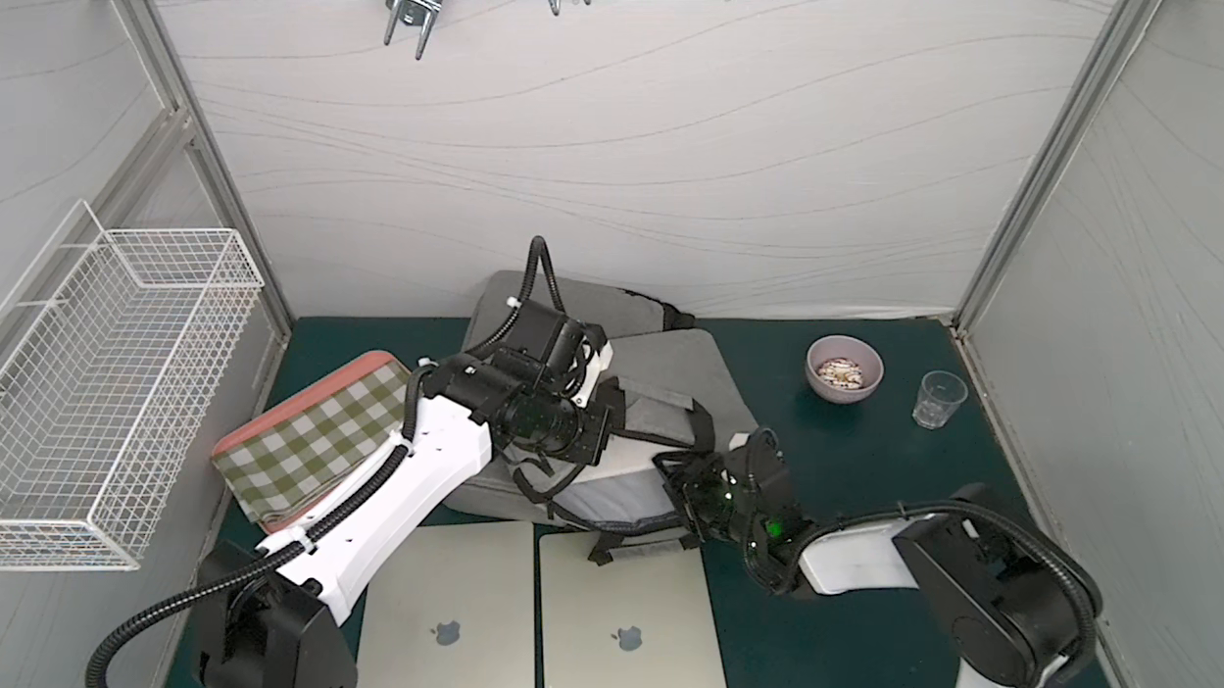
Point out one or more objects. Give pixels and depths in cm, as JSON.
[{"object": "white wire basket", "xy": [60, 435], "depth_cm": 69.7}]
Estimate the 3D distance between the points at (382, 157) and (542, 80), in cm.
26.0
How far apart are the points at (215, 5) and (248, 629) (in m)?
0.76
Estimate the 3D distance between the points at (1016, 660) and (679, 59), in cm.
75.4
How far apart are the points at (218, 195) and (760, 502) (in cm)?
86.8
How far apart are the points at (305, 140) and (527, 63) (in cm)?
33.7
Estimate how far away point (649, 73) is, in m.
0.93
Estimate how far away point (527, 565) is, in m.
0.94
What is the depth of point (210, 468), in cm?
103.3
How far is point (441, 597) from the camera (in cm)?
91.6
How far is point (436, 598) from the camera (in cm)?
91.4
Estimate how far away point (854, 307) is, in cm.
124.9
